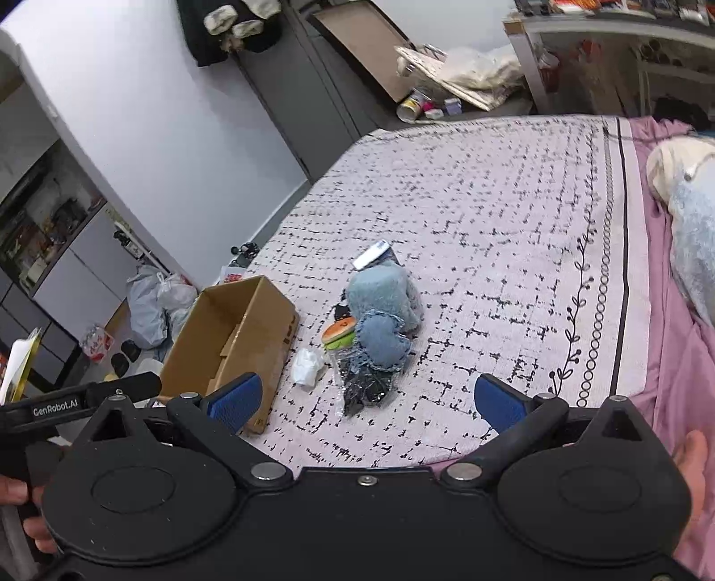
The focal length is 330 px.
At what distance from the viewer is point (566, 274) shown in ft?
1.071

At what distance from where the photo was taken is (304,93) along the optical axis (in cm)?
137.8

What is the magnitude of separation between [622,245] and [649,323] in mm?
113

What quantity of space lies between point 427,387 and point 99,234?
8.495ft

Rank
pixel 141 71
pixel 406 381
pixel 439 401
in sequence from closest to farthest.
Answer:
pixel 439 401 < pixel 406 381 < pixel 141 71

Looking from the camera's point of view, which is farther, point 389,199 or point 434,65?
point 434,65

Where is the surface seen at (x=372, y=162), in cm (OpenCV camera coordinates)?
(1.1, -30.2, 72.4)

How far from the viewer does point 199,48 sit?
1.042 meters

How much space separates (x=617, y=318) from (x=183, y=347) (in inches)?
22.46

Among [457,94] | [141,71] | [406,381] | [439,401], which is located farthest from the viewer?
[141,71]

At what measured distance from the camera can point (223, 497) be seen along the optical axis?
4.5 centimetres

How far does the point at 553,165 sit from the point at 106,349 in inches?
102.93

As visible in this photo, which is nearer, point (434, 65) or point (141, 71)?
point (434, 65)

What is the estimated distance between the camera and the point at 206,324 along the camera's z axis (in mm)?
499

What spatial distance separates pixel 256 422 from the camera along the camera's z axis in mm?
374

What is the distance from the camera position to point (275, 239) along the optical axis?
0.674 meters

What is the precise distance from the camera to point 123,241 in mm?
1380

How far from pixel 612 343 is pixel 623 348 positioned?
0.013 meters

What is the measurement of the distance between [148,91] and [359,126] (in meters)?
1.017

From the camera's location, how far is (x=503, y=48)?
73.1 cm

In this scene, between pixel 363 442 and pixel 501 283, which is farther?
pixel 501 283

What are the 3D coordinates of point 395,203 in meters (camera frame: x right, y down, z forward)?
(0.048, -0.162, 0.575)

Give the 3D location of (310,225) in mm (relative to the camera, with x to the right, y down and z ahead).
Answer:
(-114, -138, 655)
